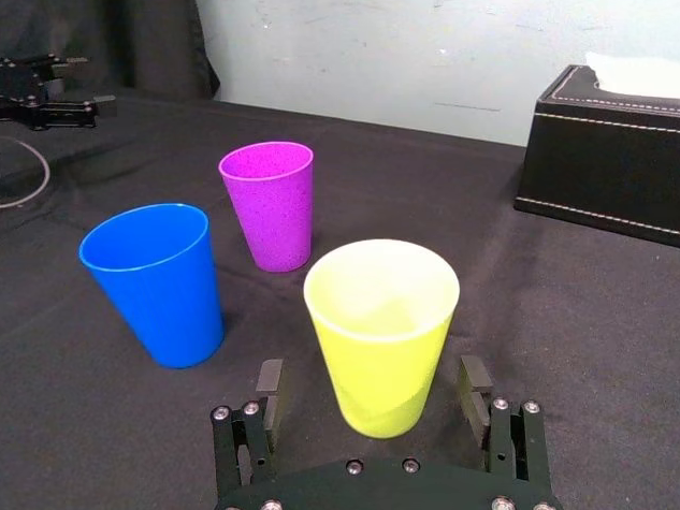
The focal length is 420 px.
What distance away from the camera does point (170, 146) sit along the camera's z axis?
55.0cm

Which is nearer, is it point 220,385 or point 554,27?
point 220,385

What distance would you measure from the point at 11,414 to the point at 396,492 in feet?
0.744

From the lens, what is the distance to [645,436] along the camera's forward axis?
0.198 meters

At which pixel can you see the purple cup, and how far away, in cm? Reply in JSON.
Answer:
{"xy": [270, 204], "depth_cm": 27.4}

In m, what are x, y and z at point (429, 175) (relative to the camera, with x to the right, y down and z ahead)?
(0.092, -0.082, 0.437)

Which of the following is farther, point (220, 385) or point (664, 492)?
point (220, 385)

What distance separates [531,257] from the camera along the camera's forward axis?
0.317 m

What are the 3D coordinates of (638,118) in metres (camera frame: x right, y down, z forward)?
(0.205, -0.094, 0.286)

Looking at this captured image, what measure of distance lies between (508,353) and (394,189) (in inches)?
8.54

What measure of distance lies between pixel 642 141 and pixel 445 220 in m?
0.150

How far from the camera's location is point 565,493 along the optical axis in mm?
179

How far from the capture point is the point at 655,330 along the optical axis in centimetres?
25.1

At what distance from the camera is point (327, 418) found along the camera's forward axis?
0.217 metres

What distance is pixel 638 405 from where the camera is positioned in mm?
211

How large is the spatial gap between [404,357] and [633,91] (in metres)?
0.301

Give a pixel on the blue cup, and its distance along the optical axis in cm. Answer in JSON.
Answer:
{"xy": [156, 281], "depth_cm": 20.0}

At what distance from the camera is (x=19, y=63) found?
16.01 inches
